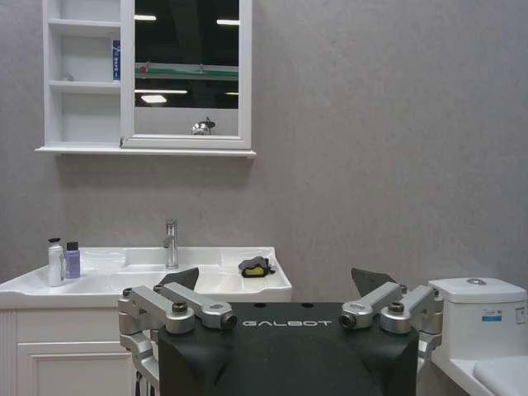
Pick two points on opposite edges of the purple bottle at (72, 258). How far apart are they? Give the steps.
Real size ≈ 12.2 cm
Opposite edges: (72, 242), (72, 278)
Apparent size = 278 - 242 = 36 px
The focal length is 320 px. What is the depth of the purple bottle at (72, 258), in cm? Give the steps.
Depth = focal length × real size / apparent size = 320 × 12.2 / 36 = 108.4 cm
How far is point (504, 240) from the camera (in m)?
1.432
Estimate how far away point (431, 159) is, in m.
1.393
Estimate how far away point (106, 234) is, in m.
1.295
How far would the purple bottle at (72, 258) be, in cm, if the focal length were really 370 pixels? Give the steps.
Depth = focal length × real size / apparent size = 370 × 12.2 / 36 = 125.4 cm
